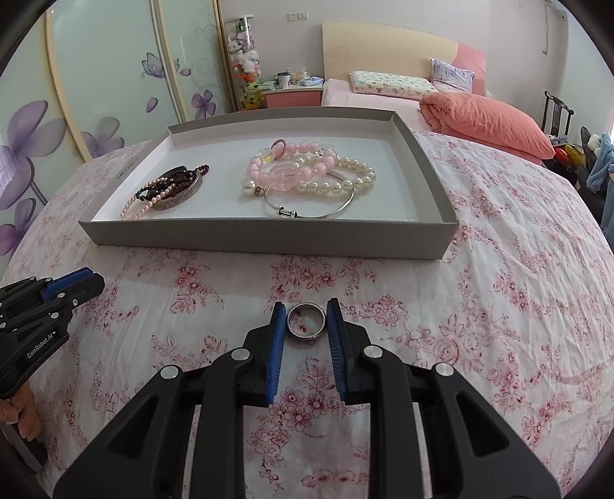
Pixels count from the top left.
Query: Please report the distance between the lens and point (329, 387).
Result: 0.101 m
Query: What's the distance to point (233, 136) from the camera position?
Result: 0.278 m
Query: What's the distance from my viewpoint to point (323, 57)?
Result: 1.503 m
Query: Point (179, 88) vs point (494, 328): is the first one nearer the camera? Return a boolean.
Result: False
